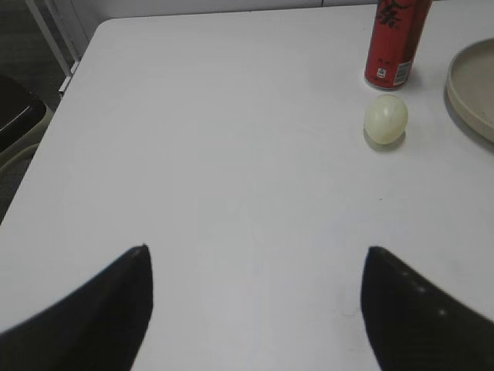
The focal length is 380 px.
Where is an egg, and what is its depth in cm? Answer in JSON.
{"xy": [386, 119], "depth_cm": 39.8}
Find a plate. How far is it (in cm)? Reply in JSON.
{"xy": [467, 88], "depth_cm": 45.3}
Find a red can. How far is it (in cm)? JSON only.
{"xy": [395, 42], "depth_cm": 43.3}
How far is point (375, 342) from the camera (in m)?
0.11
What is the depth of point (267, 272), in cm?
34.4
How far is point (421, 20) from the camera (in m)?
0.41
